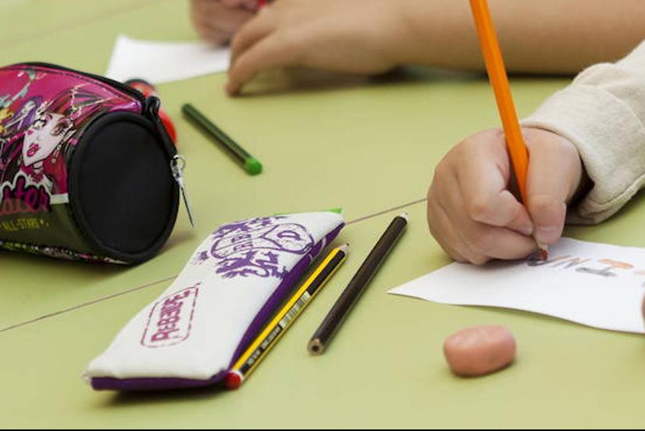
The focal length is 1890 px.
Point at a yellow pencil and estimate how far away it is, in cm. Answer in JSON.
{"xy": [285, 317], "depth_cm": 71.8}
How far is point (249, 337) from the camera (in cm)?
69.9
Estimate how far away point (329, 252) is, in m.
0.774
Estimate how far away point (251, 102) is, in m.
1.001
